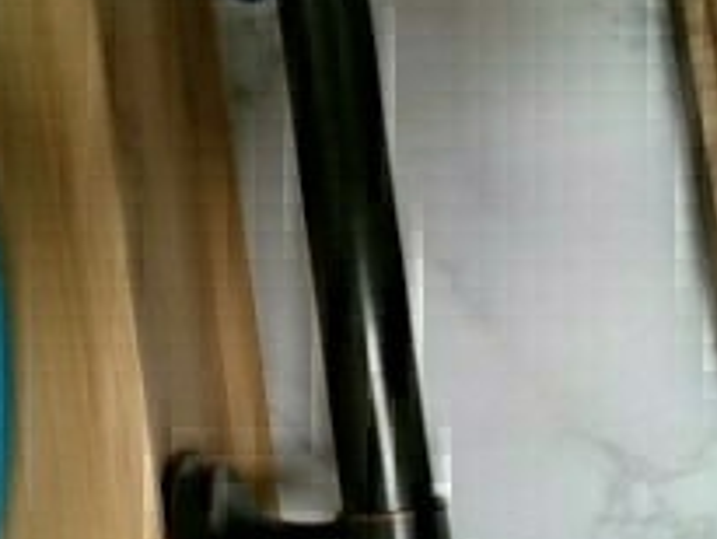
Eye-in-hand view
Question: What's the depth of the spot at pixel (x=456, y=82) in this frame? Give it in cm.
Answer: The depth is 32.7 cm.

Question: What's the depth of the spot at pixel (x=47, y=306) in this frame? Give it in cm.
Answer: The depth is 20.2 cm.

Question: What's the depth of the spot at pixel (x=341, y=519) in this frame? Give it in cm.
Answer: The depth is 24.0 cm.

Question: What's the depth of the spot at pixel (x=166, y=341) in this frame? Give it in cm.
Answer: The depth is 25.0 cm.

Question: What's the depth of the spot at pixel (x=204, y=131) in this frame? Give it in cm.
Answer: The depth is 31.0 cm.

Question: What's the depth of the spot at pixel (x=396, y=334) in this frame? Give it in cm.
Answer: The depth is 23.8 cm.

